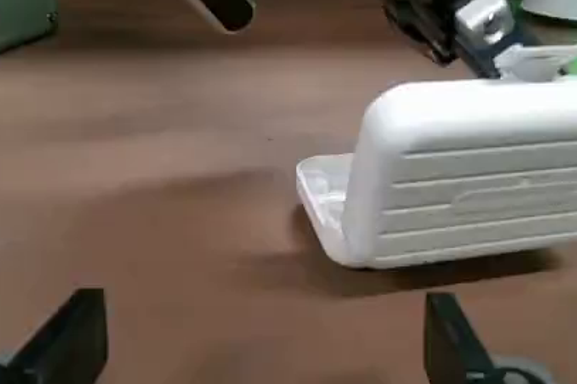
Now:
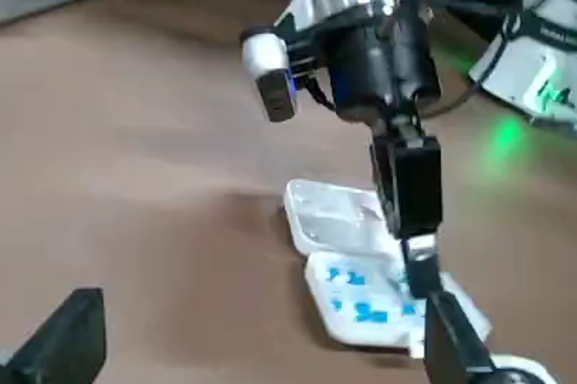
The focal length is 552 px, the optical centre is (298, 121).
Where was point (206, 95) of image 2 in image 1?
[183, 98]
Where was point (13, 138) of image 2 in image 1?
out of view
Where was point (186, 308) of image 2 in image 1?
out of view
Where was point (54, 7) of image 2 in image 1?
out of view
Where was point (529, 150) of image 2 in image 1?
out of view
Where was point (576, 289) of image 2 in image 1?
out of view
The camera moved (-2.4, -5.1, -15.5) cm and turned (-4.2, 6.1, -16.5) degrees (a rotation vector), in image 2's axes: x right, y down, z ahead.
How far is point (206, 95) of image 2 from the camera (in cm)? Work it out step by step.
Match in image 1: (183, 98)
Lens distortion: small
Corrected for the turn = (183, 98) rotated by (4.2, -6.1, 16.5) degrees = (137, 15)
Shift in y = 15 - 95 = -80 px
Pixels from centre = 15 - 121 = -106 px
Depth = (focal length * move down - pixels from centre * move ahead) / shift = (552 * (-5.1) - (-106) * (-15.5)) / (-80) = (-2815.2 - 1643) / (-80) = -4458.2 / (-80) = 55.7 cm
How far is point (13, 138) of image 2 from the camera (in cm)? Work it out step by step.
Match in image 1: out of view, so can't triangulate
Depth by eye ≈ 39.3 cm
